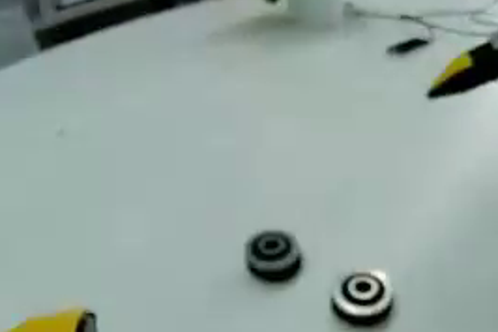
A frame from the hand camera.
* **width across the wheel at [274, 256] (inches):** 1.7
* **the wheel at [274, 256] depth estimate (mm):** 289
